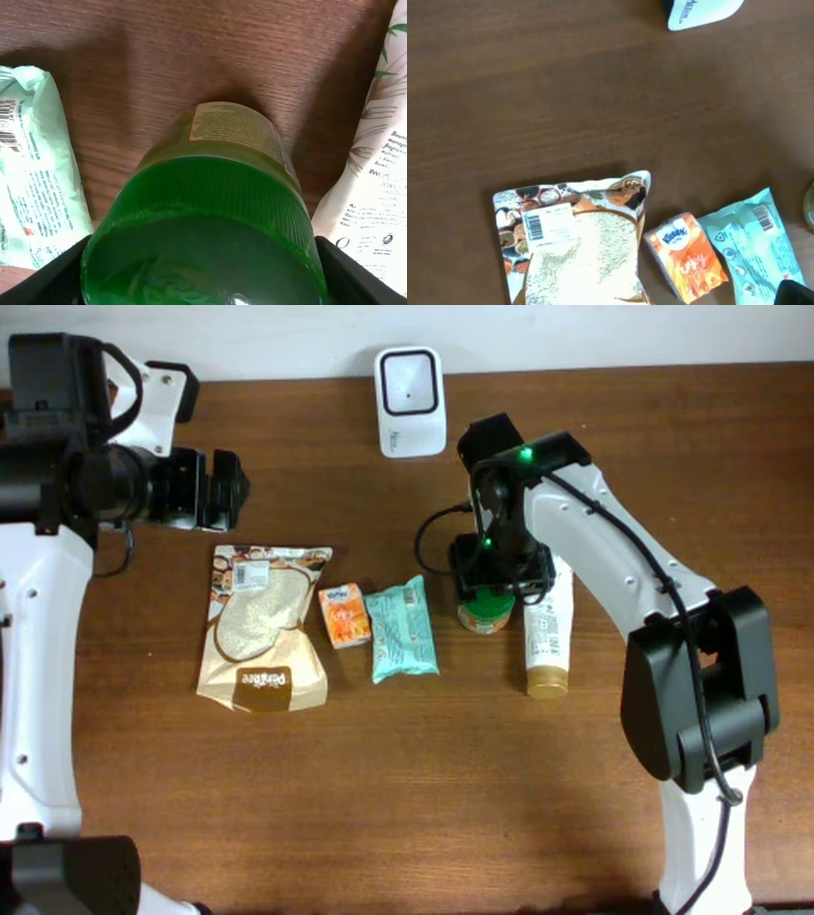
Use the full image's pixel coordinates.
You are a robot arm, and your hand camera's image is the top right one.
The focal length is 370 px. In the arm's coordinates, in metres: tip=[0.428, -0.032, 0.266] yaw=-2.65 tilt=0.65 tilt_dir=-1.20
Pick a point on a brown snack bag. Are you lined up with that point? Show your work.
Brown snack bag: pixel (575, 275)
Spot straight below the gripper: (566, 260)
Gap right in the image ≈ 0.008 m
Gap up in the image ≈ -0.012 m
Image right, in the arm's axes = (cos(yaw), sin(yaw)) = (cos(-2.65), sin(-2.65)) = (-0.882, -0.472)
Image up, in the arm's axes = (-sin(yaw), cos(yaw)) = (0.472, -0.882)
Move = gap right × image right + gap up × image up = 0.008 × (-0.882, -0.472) + (-0.012) × (0.472, -0.882) = (-0.013, 0.007) m
New position = tip + move = (0.428, -0.032) + (-0.013, 0.007) = (0.415, -0.025) m
Length of the move = √((-0.013)² + 0.007²) = 0.015 m
Lined up (within 0.02 m)? 0.015 < 0.02, so yes
